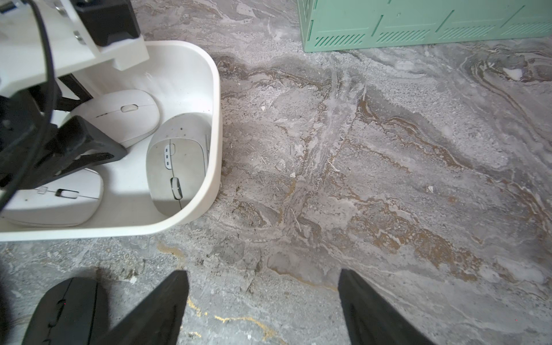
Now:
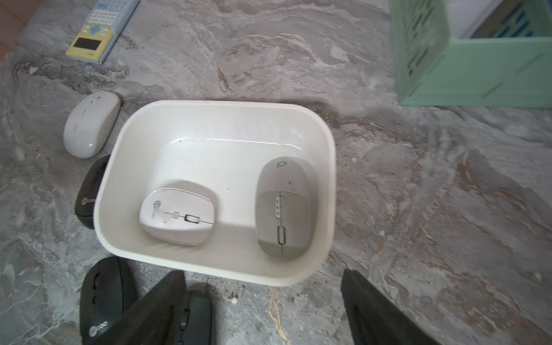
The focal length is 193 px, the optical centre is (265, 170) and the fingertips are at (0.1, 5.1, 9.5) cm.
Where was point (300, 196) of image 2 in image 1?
[192, 141]
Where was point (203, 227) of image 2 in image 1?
[83, 201]
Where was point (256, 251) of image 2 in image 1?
[153, 216]
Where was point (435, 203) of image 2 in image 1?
[341, 138]
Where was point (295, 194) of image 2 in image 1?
[187, 139]
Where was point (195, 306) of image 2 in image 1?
[73, 295]
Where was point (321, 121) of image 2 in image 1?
[205, 56]
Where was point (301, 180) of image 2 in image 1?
[196, 126]
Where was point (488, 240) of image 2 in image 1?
[388, 164]
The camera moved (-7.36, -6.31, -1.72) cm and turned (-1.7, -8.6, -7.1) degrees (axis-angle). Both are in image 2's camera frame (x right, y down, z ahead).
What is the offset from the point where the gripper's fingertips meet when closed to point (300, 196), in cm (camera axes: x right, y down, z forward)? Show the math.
Same point in image 1: (192, 141)
Lens distortion: small
Without the rotation = (192, 141) rotated by (1.7, 8.6, 7.1) degrees = (227, 130)
Parallax in x = 227 - 300 = -73 px
Pixels from centre = 227 - 265 = -38 px
Depth = (focal length * move right - pixels from centre * move ahead) / parallax = (193 * (-7.36) - (-38) * (-1.72)) / (-73) = (-1420.48 - 65.36) / (-73) = -1485.84 / (-73) = 20.4 cm
Right of the camera = (x - centre x) * depth / focal length = (300 - 265) * 20.4 / 193 = 3.7 cm
Down from the camera = (y - centre y) * depth / focal length = (196 - 170) * 20.4 / 193 = 2.7 cm
From the fingertips = (right, down, depth) - fingertips = (3.7, 2.7, 20.4) - (0.1, 5.1, 9.5) = (3.6, -2.4, 10.9) cm
Is that point where the fingertips would close? no
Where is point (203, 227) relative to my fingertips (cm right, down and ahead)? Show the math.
Same point in image 1: (83, 201)
Lens distortion: small
Without the rotation = (83, 201) rotated by (1.7, 8.6, 7.1) degrees = (130, 174)
Parallax in x = 130 - 203 = -73 px
Pixels from centre = 130 - 265 = -135 px
Depth = (focal length * move right - pixels from centre * move ahead) / parallax = (193 * (-7.36) - (-135) * (-1.72)) / (-73) = (-1420.48 - 232.2) / (-73) = -1652.68 / (-73) = 22.6 cm
Right of the camera ≈ -7.2 cm
Down from the camera ≈ 6.3 cm
From the fingertips = (right, down, depth) - fingertips = (-7.2, 6.3, 22.6) - (0.1, 5.1, 9.5) = (-7.3, 1.2, 13.1) cm
Is that point where the fingertips would close? no
